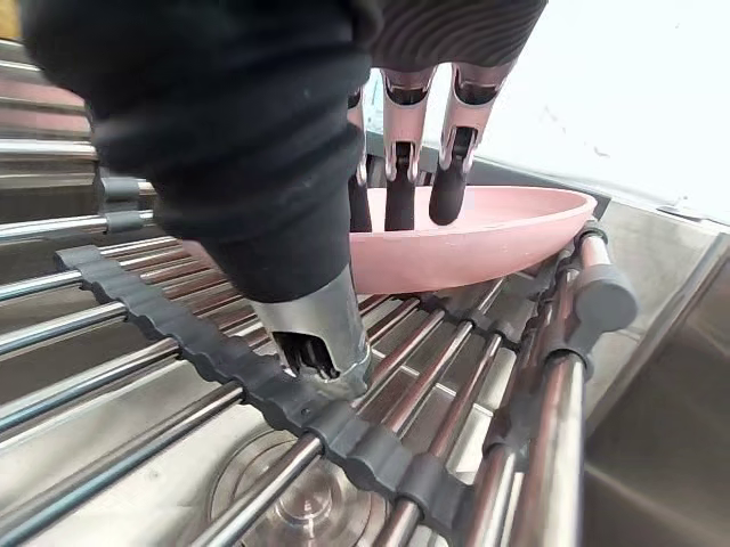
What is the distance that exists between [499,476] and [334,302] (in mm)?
53

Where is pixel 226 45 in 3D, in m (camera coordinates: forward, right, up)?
(0.040, -0.015, 0.028)

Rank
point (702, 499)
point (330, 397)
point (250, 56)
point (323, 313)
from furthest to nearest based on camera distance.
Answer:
point (702, 499) > point (330, 397) > point (323, 313) > point (250, 56)

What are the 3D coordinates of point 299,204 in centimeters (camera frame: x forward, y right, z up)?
(5.2, -0.9, 1.2)

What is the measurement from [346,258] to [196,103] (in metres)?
0.035

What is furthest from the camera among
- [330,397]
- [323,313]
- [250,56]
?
[330,397]

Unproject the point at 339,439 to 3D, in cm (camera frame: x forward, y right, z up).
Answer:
(8.6, -0.4, -3.8)

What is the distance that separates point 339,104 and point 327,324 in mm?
42

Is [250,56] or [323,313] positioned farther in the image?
[323,313]

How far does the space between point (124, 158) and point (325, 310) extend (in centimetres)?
4.1

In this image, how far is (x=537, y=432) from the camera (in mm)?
62

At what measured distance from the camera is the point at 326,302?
0.069 metres

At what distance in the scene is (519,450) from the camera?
81 millimetres

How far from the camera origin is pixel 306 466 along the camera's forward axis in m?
0.087

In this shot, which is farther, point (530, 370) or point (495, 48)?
point (530, 370)

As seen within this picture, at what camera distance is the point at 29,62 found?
0.602 ft

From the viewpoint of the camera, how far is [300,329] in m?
0.072

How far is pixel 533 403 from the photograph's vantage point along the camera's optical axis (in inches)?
3.26

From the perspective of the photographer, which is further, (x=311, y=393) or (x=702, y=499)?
(x=702, y=499)

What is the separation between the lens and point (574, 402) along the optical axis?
6.7 cm

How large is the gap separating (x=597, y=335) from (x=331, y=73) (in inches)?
3.08

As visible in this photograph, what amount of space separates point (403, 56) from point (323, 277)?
4.4cm

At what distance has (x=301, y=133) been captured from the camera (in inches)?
1.91
